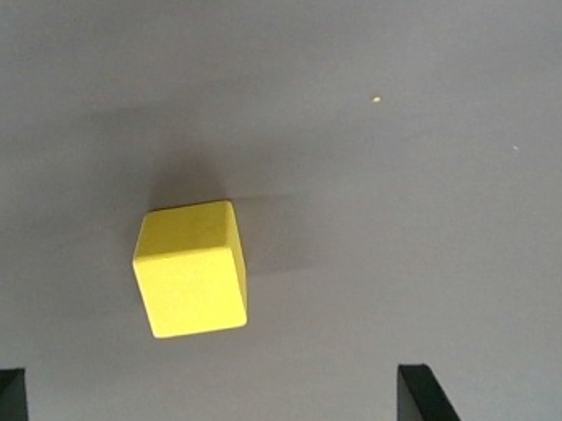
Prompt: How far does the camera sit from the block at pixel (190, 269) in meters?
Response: 0.309

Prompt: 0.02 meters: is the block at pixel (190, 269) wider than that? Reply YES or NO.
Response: YES

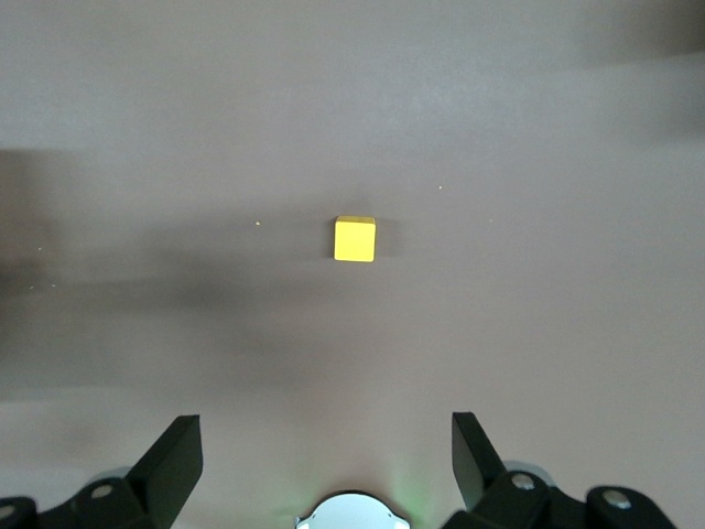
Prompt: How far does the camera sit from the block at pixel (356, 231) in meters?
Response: 0.529

